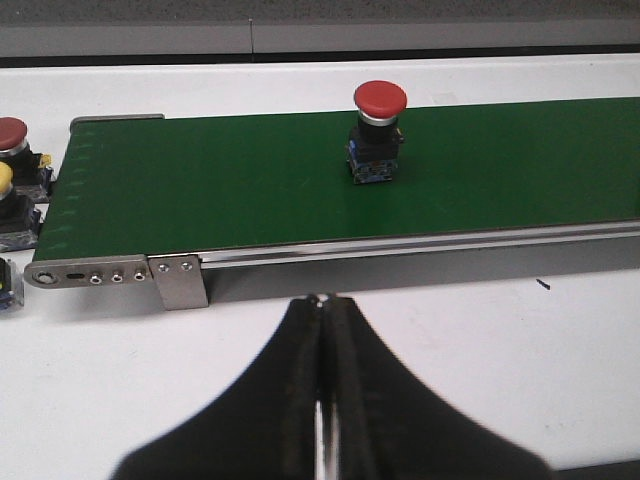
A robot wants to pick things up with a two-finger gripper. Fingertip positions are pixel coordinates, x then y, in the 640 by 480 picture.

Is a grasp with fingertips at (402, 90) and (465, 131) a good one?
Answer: No

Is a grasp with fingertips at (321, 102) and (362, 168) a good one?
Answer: No

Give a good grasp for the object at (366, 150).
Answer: [[337, 132], [412, 125]]

